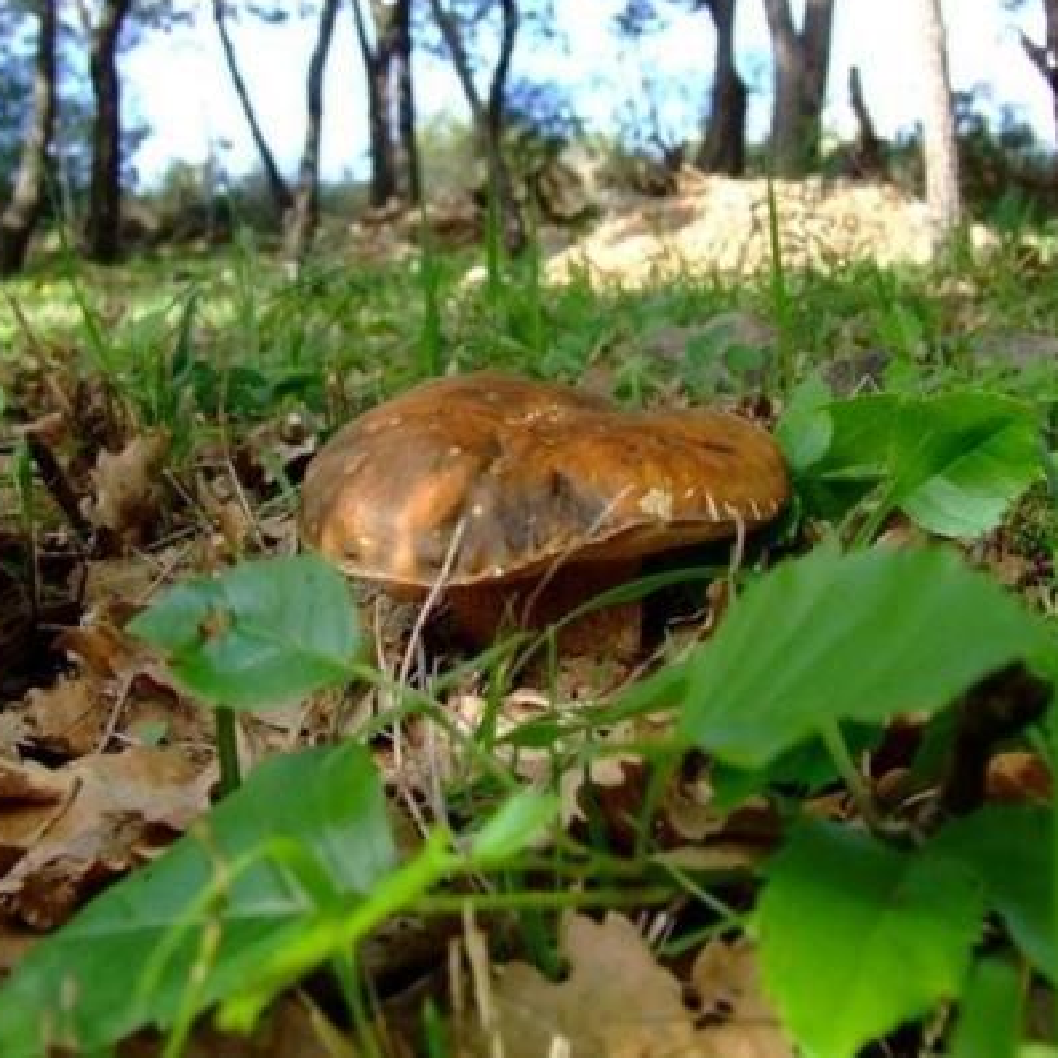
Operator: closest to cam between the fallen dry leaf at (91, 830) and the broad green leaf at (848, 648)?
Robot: the broad green leaf
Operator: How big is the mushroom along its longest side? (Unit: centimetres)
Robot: ~11 centimeters
